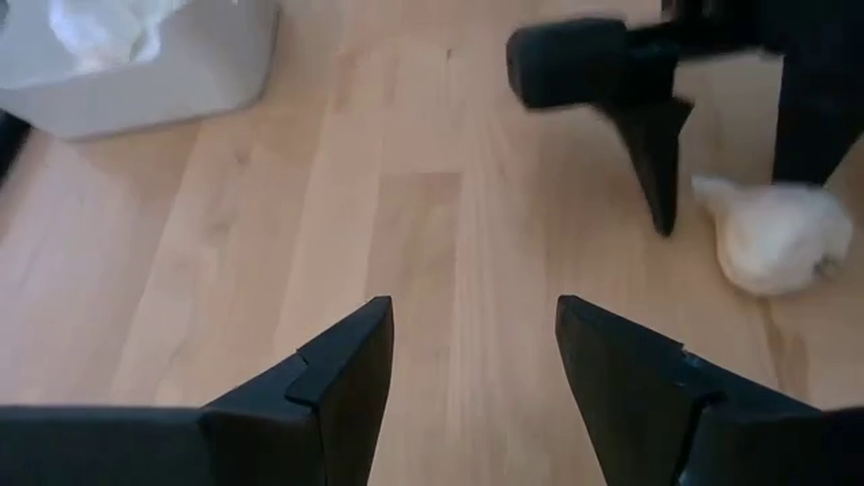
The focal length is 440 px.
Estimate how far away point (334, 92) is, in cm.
29.8
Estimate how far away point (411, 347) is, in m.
0.217
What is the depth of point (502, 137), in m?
0.257
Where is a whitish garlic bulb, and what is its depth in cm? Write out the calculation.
Pixel: (780, 222)
Edge pixels: (765, 294), (774, 185)
Span in pixels = sqrt((774 - 765)^2 + (294 - 185)^2) = 109 px
True span: about 4.8 cm
Depth = focal length * true span / span in pixels = 440 * 4.8 / 109 = 19.4 cm
